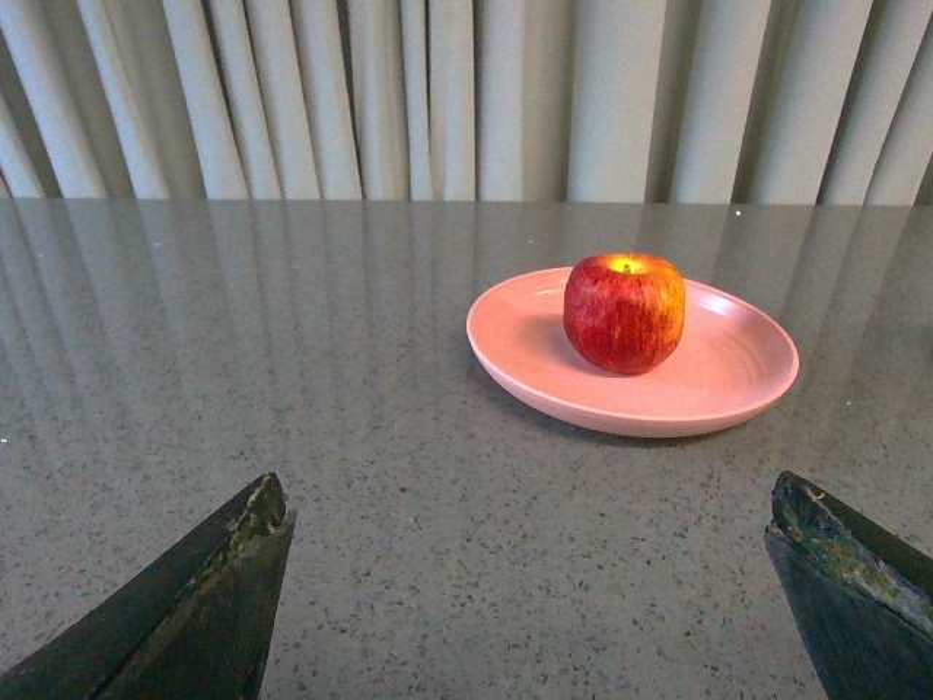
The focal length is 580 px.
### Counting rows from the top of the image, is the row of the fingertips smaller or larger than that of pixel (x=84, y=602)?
Smaller

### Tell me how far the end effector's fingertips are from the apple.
23.3 centimetres

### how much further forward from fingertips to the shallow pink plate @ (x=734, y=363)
22.7 centimetres

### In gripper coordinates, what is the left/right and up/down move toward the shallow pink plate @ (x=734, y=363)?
15.5 centimetres to the right, 11.1 centimetres down

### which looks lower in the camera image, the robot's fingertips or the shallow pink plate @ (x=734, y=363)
The robot's fingertips

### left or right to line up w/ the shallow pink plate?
Right

